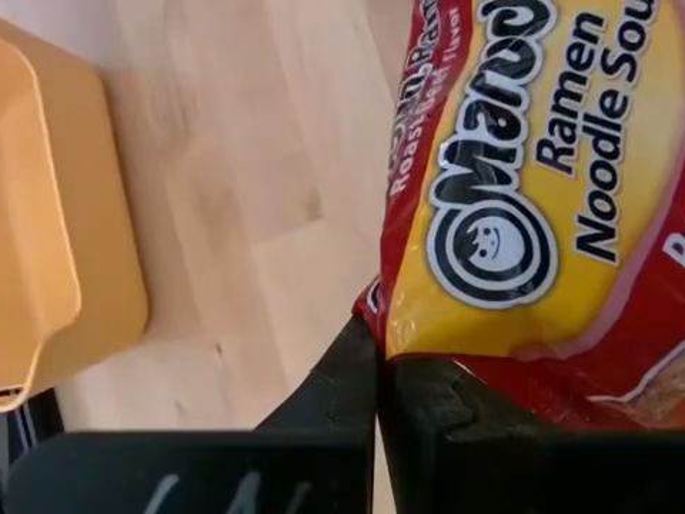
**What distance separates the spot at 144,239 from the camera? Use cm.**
27.3cm.

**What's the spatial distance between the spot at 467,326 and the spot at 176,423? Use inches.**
9.4in.

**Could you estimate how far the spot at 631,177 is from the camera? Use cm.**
9.4cm.

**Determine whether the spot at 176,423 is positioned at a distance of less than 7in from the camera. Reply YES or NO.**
NO.

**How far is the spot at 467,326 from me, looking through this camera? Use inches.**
3.3in.

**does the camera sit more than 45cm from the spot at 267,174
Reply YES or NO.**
NO.

